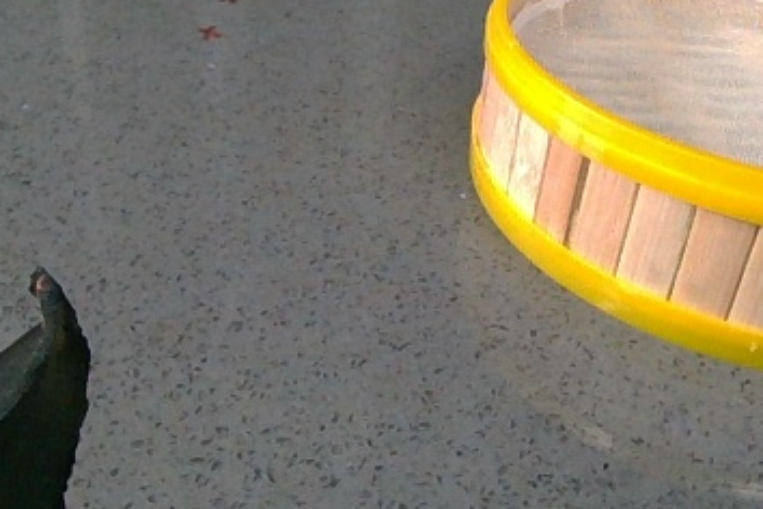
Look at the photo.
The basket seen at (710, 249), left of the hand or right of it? Relative to the end effector, the basket falls on the right.
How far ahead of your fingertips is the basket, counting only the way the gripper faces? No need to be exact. The approach depth from the fingertips to the basket is about 13cm.
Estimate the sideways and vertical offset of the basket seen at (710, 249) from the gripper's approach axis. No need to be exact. The alignment correction needed for the basket seen at (710, 249) in the gripper's own frame is 9cm right and 8cm down.
